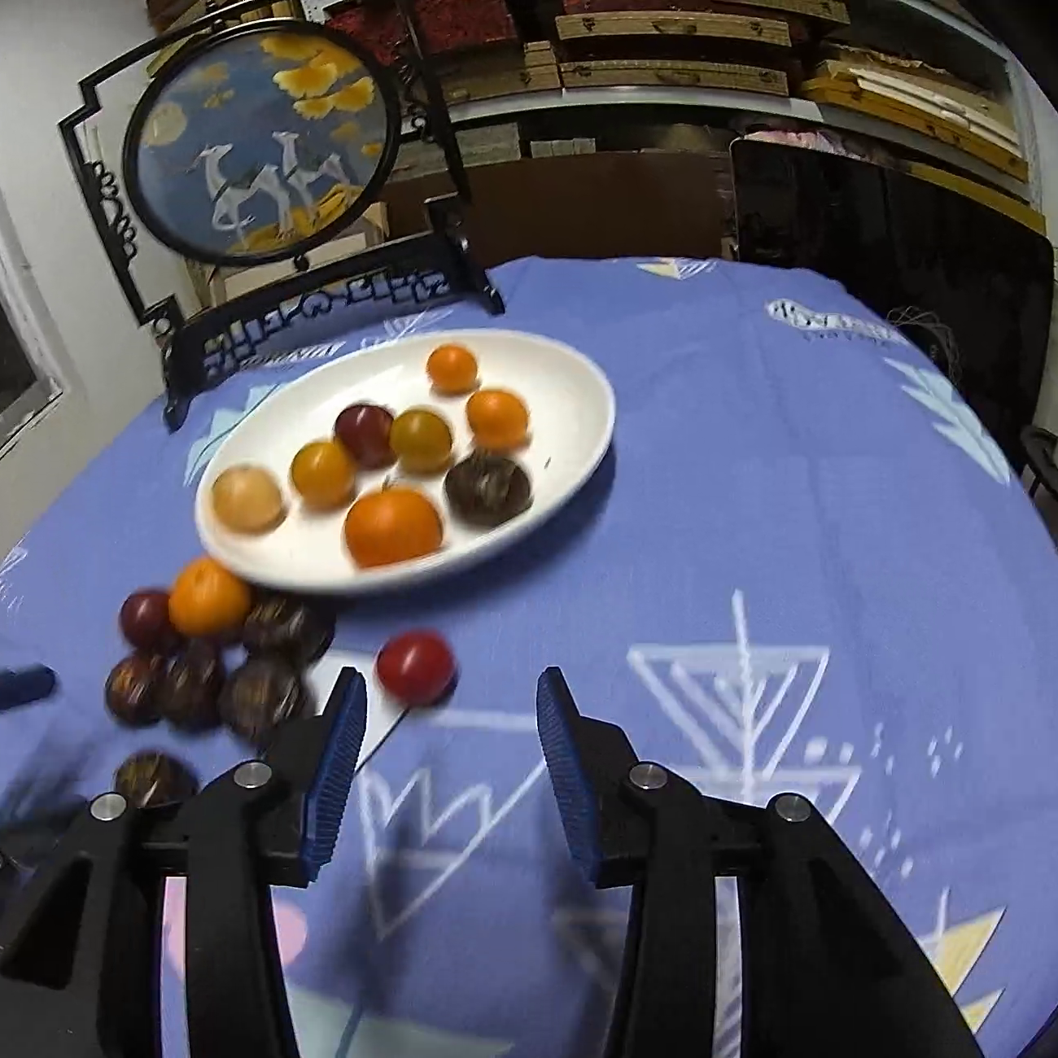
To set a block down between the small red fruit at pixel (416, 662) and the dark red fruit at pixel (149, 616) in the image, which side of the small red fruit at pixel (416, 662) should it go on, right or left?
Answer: left
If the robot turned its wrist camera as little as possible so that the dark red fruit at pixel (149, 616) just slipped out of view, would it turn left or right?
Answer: right
